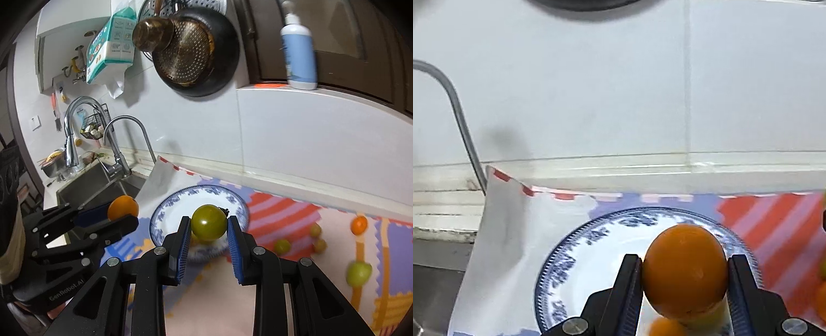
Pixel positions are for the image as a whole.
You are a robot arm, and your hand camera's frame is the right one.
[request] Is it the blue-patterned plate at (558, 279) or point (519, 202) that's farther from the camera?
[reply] Point (519, 202) is more distant.
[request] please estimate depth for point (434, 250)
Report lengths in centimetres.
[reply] Around 42.1 cm.
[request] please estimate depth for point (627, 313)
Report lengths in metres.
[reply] It's about 0.091 m away.
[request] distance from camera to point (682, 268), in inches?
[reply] Approximately 4.2 in.
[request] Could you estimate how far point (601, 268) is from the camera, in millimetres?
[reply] I'd say 338 mm.
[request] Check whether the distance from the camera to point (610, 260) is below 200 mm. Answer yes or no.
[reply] No.
